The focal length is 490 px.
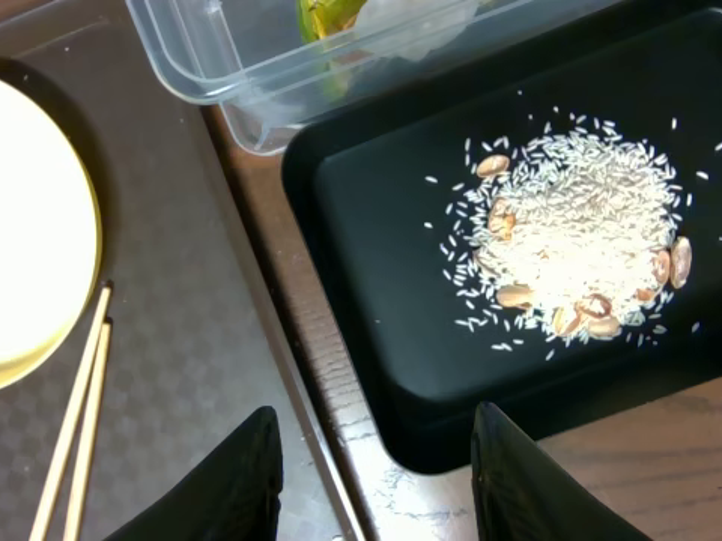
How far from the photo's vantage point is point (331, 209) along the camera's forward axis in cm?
27.9

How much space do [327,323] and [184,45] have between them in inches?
6.32

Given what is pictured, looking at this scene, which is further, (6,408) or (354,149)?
(6,408)

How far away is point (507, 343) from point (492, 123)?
0.124m

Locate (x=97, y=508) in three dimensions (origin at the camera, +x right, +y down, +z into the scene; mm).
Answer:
(-161, 146, 298)

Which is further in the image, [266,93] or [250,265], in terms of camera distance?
[250,265]

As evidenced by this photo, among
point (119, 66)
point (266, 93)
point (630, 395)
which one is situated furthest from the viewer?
point (119, 66)

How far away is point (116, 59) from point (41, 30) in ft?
0.156

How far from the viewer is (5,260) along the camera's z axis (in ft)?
0.950

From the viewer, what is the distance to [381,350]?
28.4 cm

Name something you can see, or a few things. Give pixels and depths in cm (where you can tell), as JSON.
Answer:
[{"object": "rice scraps", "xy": [575, 226], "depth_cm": 26.5}, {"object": "clear tub", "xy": [191, 47]}]

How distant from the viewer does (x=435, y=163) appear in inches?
10.79

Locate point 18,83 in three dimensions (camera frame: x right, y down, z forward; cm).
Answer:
(-20.1, -11.0, 28.6)

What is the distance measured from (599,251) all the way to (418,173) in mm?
108

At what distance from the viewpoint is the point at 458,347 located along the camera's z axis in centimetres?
28.0

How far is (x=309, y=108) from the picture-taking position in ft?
0.844

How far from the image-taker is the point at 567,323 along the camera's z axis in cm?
27.3

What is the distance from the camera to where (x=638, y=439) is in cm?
28.0
